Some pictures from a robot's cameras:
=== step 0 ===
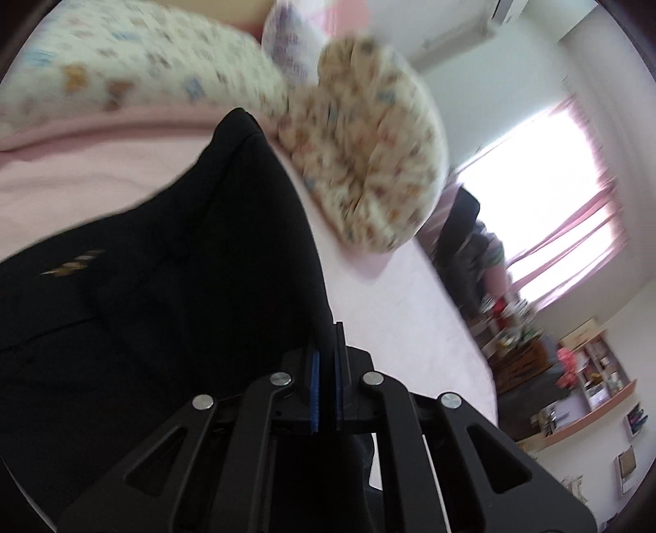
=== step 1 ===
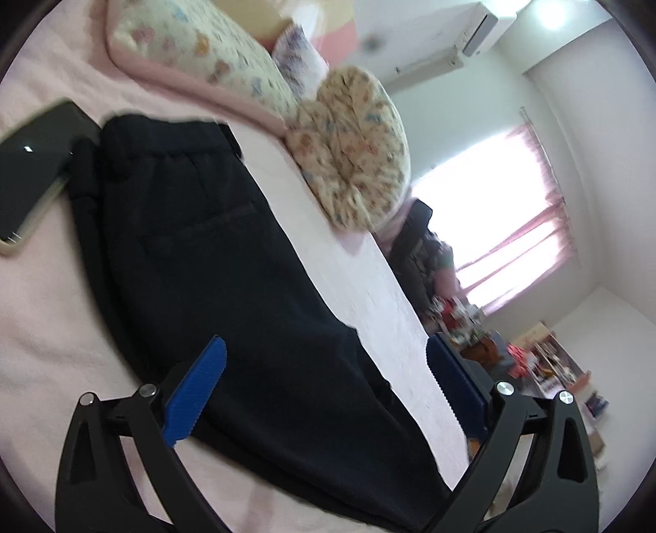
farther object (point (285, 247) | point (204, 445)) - Point (285, 247)
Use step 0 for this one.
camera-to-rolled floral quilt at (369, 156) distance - 50 cm
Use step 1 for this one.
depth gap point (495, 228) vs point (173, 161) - 209 cm
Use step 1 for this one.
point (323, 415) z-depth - 20 cm
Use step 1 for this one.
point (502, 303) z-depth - 248 cm
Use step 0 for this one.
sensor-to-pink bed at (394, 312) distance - 59 cm
